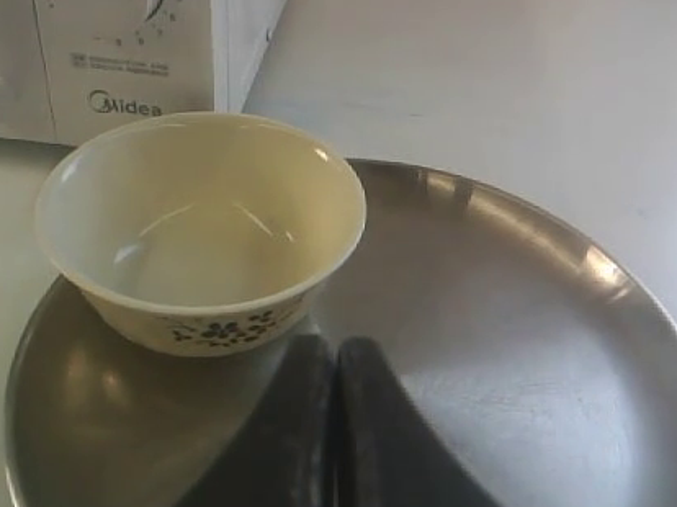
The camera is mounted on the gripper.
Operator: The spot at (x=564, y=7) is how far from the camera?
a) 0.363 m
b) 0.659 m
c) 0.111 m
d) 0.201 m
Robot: b) 0.659 m
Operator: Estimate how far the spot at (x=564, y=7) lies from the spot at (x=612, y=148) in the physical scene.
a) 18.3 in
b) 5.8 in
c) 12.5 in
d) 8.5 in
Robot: d) 8.5 in
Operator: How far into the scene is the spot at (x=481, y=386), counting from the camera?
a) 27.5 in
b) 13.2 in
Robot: b) 13.2 in
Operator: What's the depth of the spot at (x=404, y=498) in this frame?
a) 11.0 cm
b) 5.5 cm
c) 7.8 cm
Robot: c) 7.8 cm
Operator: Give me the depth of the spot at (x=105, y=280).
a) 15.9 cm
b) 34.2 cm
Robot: b) 34.2 cm
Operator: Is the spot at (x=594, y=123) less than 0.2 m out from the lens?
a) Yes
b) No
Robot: b) No
